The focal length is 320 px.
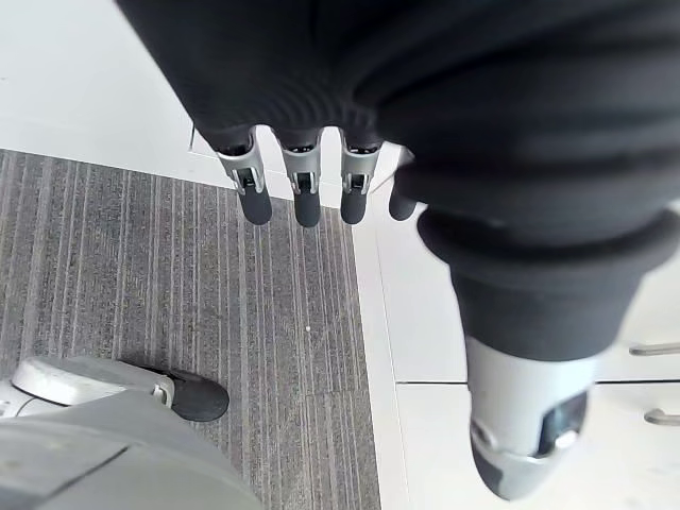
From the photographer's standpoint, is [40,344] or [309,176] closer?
[309,176]

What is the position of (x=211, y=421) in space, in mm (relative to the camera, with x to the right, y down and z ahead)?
(-232, 269, 540)

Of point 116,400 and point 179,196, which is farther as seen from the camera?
point 179,196

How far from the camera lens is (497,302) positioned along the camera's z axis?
0.06 meters

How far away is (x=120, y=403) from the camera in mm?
207

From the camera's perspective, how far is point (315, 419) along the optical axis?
2.040 feet

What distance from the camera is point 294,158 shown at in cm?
14.7

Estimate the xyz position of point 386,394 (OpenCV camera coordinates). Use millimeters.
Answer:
(76, 269, 648)

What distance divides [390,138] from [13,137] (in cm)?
68.6

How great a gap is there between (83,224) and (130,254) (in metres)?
0.08

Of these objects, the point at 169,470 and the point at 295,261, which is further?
the point at 295,261

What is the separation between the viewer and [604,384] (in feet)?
1.03

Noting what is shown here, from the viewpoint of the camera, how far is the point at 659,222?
0.06m

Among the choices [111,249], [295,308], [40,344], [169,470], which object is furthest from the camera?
[295,308]

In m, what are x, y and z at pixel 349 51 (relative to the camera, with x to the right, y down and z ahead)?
(0.000, -0.038, 0.058)

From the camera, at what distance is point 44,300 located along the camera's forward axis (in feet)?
1.58

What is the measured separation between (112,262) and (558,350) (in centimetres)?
65.2

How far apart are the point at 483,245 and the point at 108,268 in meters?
0.64

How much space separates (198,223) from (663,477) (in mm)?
723

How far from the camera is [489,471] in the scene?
0.278ft

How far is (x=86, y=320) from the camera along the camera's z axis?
19.77 inches

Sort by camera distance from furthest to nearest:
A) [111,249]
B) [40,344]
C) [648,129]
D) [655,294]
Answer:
1. [111,249]
2. [40,344]
3. [655,294]
4. [648,129]

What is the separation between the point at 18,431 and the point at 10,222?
542mm
